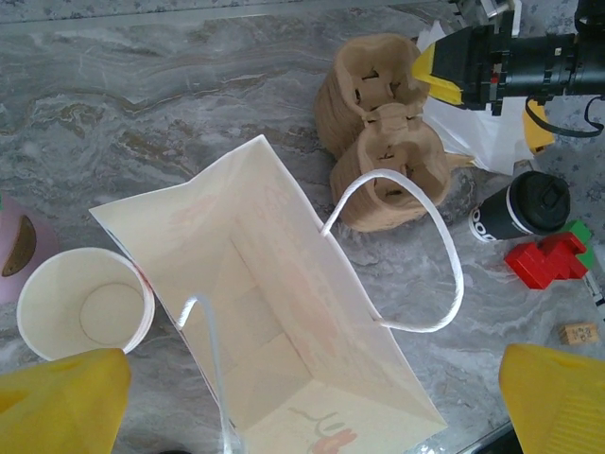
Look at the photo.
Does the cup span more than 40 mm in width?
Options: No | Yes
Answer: Yes
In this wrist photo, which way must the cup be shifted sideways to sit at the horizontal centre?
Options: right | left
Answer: left
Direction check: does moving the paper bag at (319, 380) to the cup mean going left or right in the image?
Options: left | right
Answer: right
